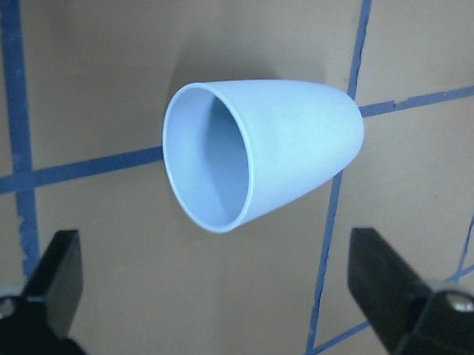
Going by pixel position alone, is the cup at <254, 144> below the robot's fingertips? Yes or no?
no

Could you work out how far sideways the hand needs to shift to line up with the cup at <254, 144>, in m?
0.021 m to the right

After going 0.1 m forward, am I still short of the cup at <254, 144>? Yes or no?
no

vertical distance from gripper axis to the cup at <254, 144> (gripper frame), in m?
0.022 m up

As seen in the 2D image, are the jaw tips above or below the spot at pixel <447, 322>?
above

